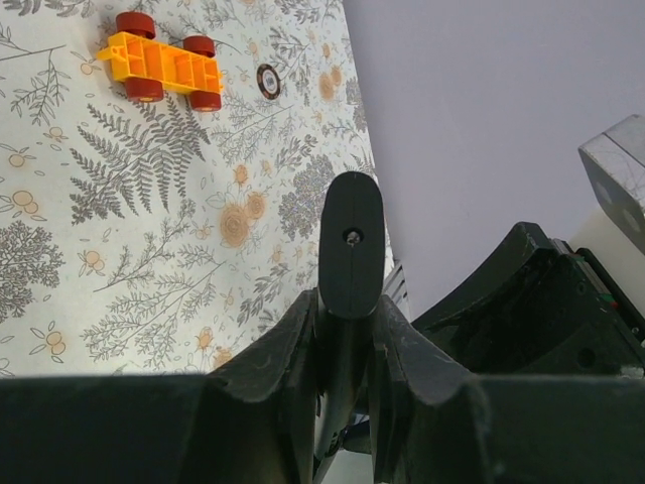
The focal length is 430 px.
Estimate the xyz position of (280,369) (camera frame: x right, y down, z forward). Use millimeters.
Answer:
(-8, 24, 81)

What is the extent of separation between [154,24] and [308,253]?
0.316 meters

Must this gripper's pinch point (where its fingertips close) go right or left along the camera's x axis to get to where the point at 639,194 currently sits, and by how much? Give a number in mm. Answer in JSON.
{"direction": "right", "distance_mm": 93}

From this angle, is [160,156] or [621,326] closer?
[621,326]

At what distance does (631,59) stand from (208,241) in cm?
59.5

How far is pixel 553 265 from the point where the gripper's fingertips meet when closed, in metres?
0.101

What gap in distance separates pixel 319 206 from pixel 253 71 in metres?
0.195

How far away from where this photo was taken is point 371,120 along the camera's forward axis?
0.762 metres

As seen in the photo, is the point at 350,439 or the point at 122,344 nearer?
the point at 350,439

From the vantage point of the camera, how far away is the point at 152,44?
35.2 cm

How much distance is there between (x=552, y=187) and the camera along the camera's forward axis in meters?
0.664

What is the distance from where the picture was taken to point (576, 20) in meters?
0.565

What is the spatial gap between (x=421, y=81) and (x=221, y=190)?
41.8cm

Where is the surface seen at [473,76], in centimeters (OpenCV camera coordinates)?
(23.4, -25.7, 65.6)

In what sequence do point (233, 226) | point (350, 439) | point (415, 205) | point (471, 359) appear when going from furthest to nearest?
point (415, 205), point (233, 226), point (471, 359), point (350, 439)

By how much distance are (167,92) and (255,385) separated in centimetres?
38.0

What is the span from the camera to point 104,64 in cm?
34.5

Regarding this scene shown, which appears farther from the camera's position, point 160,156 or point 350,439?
point 160,156

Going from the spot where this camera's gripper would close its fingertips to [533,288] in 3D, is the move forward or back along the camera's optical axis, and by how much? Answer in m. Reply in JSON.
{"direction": "forward", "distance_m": 0.045}

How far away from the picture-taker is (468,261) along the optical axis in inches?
30.98

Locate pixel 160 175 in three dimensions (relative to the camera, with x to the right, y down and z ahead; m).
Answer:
(-0.139, -0.057, 0.387)

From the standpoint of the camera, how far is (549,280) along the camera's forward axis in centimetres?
18.7

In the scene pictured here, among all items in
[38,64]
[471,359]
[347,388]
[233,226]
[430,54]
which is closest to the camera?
[347,388]

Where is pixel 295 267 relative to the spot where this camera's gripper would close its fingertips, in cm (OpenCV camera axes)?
(-4.2, 1.2, 40.5)

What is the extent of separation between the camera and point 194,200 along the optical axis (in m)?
0.418

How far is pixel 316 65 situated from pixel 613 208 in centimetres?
51.9

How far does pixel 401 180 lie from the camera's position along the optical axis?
78.3 cm
